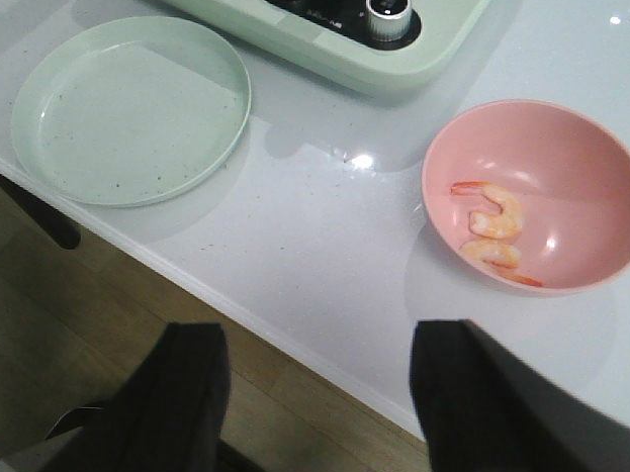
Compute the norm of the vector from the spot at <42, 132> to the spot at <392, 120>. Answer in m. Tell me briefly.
It comes to 0.279 m.
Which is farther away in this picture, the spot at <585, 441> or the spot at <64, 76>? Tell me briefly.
It would be the spot at <64, 76>.
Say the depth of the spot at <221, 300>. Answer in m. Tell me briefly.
0.341 m.
